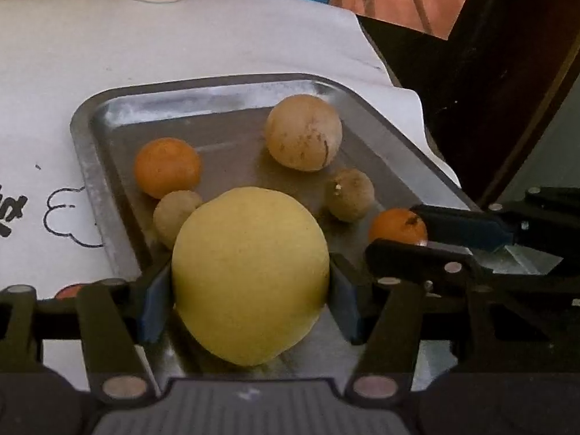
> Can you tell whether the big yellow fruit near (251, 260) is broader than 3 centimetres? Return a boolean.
True
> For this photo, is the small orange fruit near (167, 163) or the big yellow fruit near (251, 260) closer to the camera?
big yellow fruit
